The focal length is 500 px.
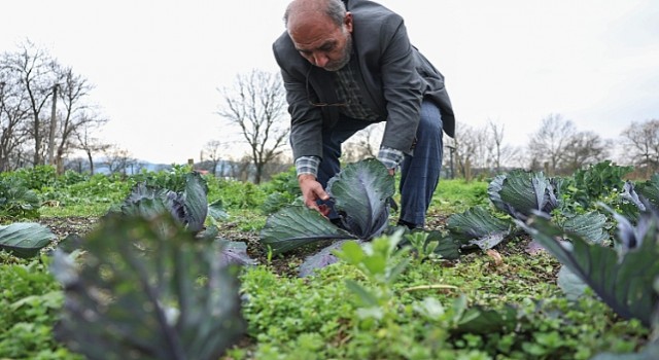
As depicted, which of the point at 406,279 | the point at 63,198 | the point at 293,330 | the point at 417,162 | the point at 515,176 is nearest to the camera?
the point at 293,330

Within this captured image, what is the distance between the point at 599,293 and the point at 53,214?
6421mm

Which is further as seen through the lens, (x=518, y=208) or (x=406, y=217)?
(x=406, y=217)

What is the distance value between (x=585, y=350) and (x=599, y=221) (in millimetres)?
1768

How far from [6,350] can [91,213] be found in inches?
228

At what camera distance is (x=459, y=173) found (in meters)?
32.9

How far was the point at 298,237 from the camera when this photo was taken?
2.54 metres

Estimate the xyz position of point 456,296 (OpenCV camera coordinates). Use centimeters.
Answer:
(42, 39, 167)

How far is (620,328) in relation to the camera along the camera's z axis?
1.17 metres

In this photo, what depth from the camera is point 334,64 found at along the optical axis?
3.10 m

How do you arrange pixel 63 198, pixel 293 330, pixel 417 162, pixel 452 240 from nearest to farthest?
pixel 293 330 < pixel 452 240 < pixel 417 162 < pixel 63 198

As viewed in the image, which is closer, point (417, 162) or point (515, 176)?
point (515, 176)

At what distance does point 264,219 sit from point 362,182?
8.88 feet

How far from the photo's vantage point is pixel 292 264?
95.6 inches

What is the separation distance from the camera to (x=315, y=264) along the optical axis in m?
2.18

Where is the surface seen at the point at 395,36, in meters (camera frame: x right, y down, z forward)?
(0.41, -0.89, 3.11)

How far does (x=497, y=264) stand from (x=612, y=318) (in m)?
1.09

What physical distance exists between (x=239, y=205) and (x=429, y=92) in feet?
17.1

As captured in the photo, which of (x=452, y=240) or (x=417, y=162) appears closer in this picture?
(x=452, y=240)

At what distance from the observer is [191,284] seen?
0.85 metres

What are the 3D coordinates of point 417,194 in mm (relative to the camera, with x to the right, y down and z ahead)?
(597, 101, 3414)

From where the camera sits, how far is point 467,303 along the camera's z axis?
156cm

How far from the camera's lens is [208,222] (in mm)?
4250
